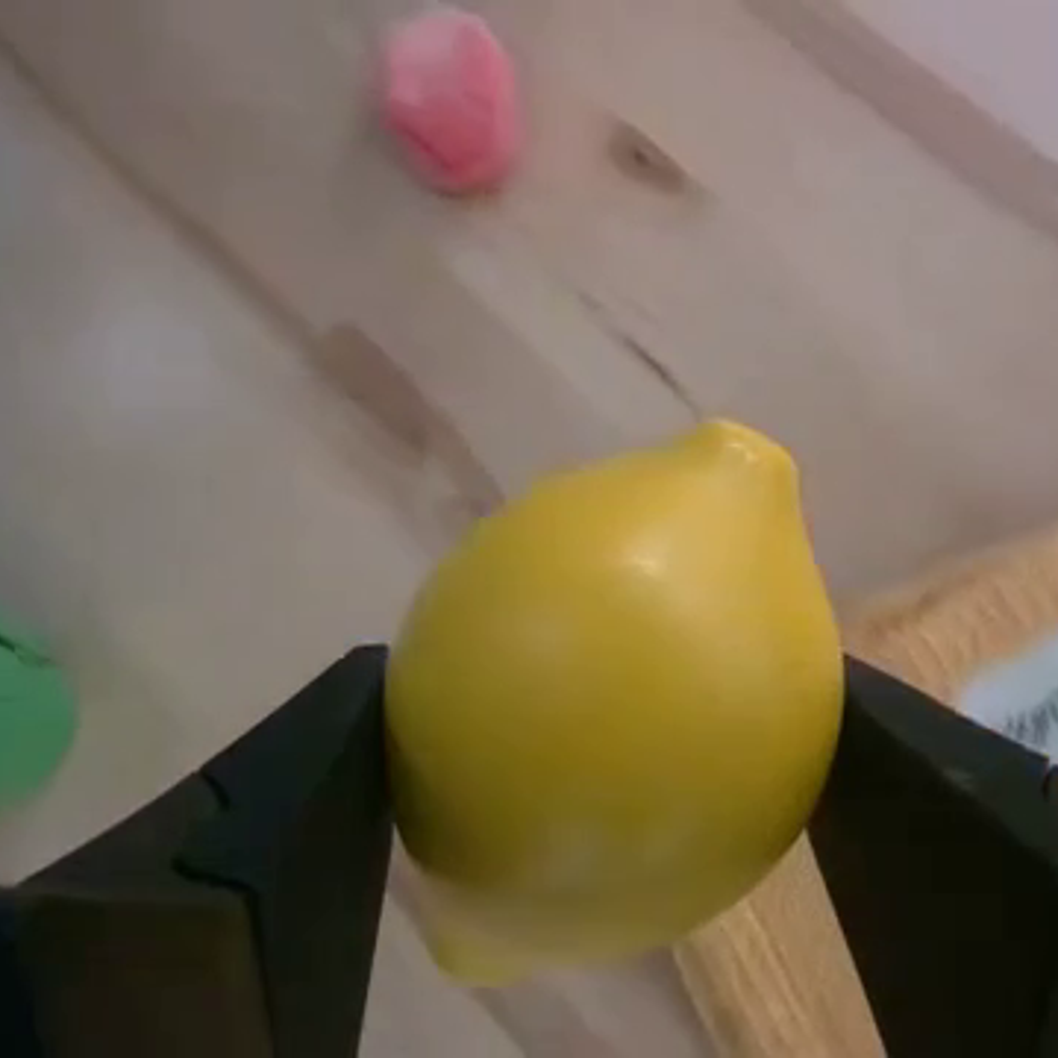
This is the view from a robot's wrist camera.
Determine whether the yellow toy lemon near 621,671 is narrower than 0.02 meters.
No.
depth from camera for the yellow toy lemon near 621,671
About 8.1 centimeters.
